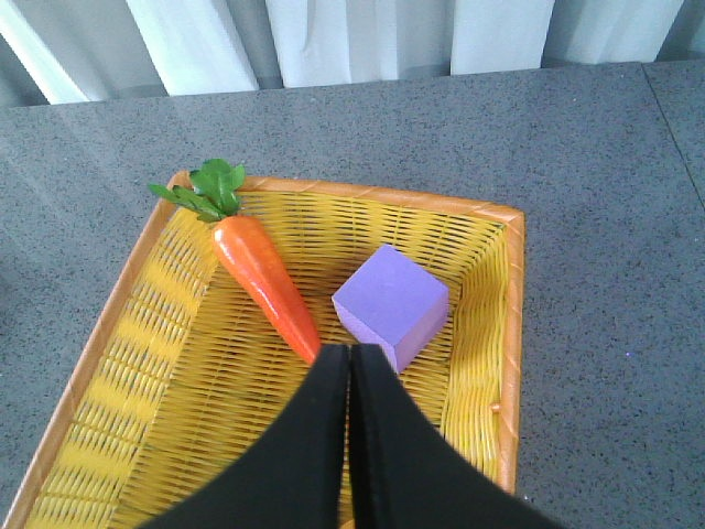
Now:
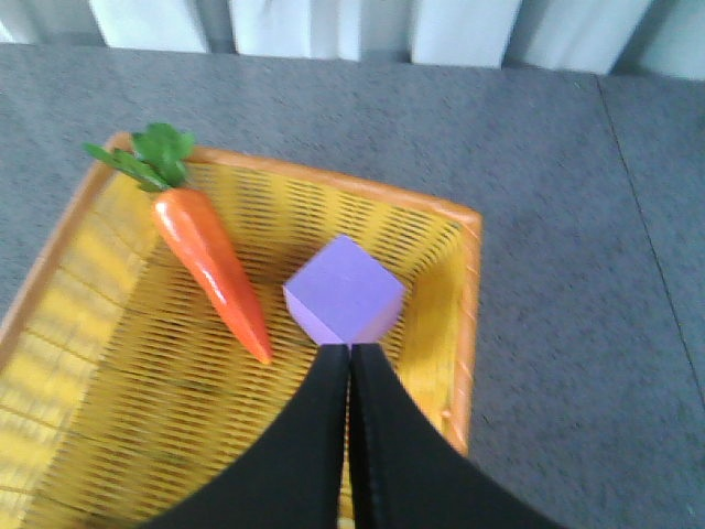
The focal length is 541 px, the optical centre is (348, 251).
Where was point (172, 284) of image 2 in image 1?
[232, 304]
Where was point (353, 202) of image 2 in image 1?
[396, 213]
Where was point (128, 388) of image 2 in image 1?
[196, 402]
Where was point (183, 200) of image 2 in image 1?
[236, 226]
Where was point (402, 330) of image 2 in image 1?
[451, 330]
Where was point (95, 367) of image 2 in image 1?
[165, 385]
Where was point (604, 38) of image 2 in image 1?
[644, 25]
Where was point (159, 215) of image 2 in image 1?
[216, 242]
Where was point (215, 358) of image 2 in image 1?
[274, 370]
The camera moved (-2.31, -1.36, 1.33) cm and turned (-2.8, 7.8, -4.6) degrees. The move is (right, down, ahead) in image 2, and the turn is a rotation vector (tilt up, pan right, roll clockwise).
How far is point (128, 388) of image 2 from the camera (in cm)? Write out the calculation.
Match in image 1: (196, 402)
Lens distortion: small
With the camera's turn undone = (196, 402) rotated by (2.8, -7.8, 4.6) degrees = (104, 365)
Shift in x = 104 - 128 = -24 px
Pixels from centre = 104 - 348 = -244 px
Depth = (focal length * move right - pixels from centre * move ahead) / shift = (541 * (-2.31) - (-244) * 1.33) / (-24) = (-1249.71 - (-324.52)) / (-24) = -925.19 / (-24) = 38.5 cm
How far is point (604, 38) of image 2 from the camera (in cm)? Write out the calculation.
Match in image 1: (644, 25)
Lens distortion: small
With the camera's turn undone = (644, 25) rotated by (2.8, -7.8, 4.6) degrees = (576, 30)
Shift in x = 576 - 604 = -28 px
Pixels from centre = 576 - 348 = 228 px
Depth = (focal length * move right - pixels from centre * move ahead) / shift = (541 * (-2.31) - 228 * 1.33) / (-28) = (-1249.71 - 303.24) / (-28) = -1552.95 / (-28) = 55.5 cm
